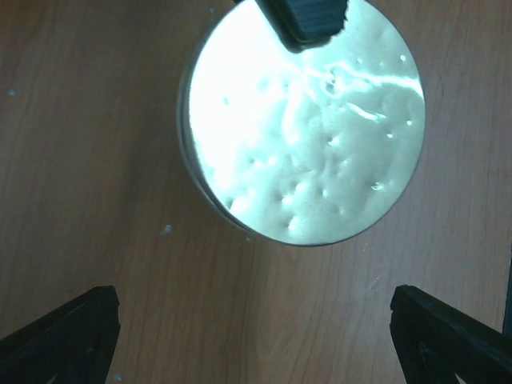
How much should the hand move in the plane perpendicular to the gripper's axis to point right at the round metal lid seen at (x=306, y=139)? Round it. 2 centimetres to the right and 5 centimetres up
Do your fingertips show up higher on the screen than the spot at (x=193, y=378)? yes
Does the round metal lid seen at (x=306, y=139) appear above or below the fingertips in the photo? above
